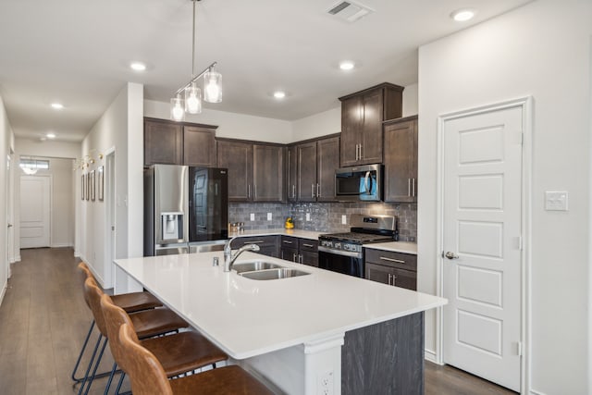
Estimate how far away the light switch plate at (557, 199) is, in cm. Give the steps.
Endpoints: (544, 201), (568, 201)
Physical size ≈ 14.5 cm
Size in pixels = 568 - 544 = 24 px
Focal length ≈ 380 px
Depth = focal length × physical size / size in pixels = 380 × 14.5 / 24 = 229.6 cm
